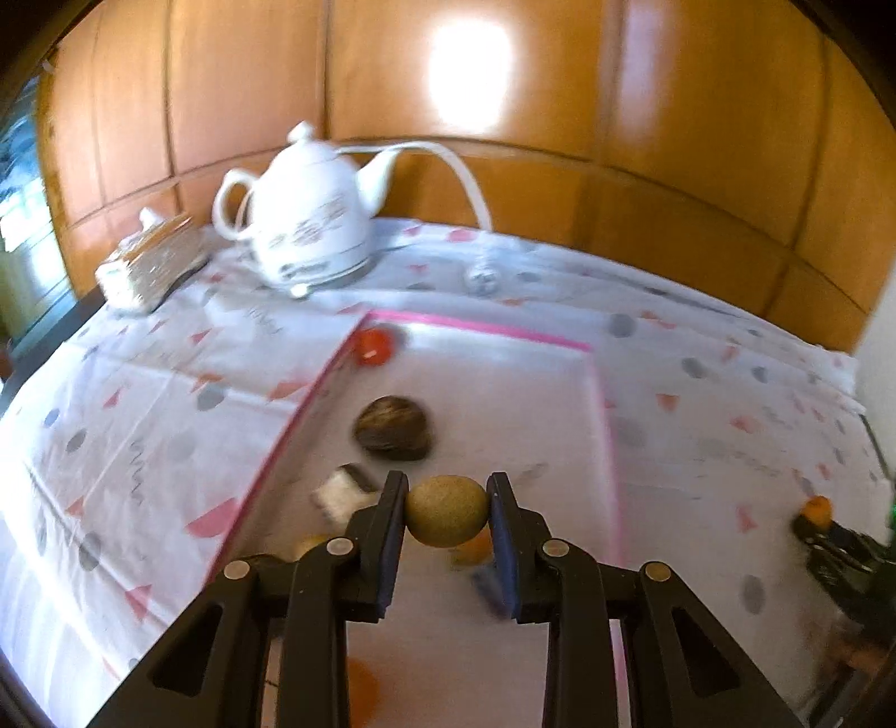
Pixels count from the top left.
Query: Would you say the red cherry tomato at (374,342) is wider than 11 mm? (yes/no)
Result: Yes.
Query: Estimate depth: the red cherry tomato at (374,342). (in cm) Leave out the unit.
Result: 26
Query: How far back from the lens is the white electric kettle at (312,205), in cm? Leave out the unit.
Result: 29
